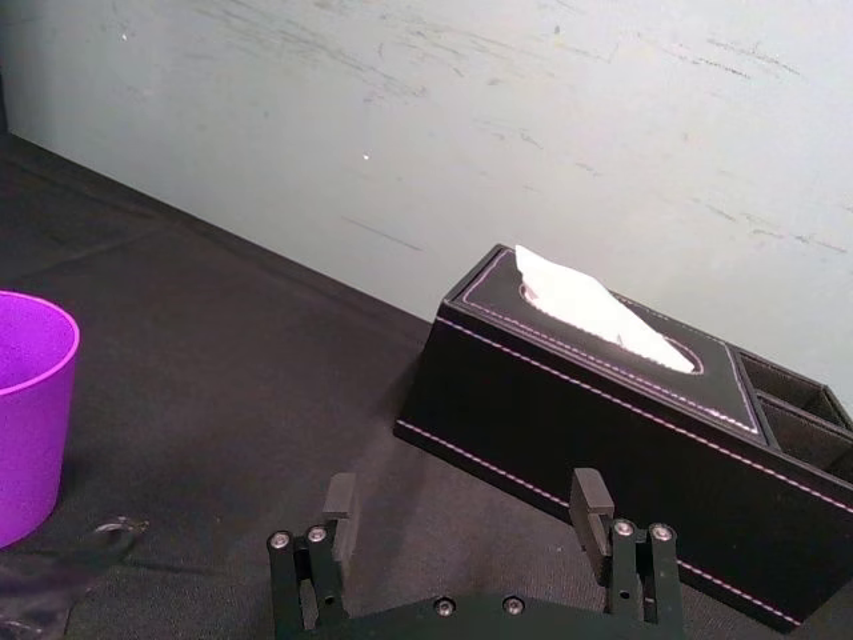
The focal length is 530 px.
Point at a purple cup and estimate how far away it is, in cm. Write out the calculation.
Pixel: (40, 336)
Edges: (39, 299), (39, 524)
Size in pixels = 524 - 299 = 225 px
True size ≈ 8.8 cm
Depth = focal length × true size / size in pixels = 530 × 8.8 / 225 = 20.7 cm
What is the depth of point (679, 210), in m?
0.577
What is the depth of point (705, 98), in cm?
53.0
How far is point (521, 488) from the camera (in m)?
0.297
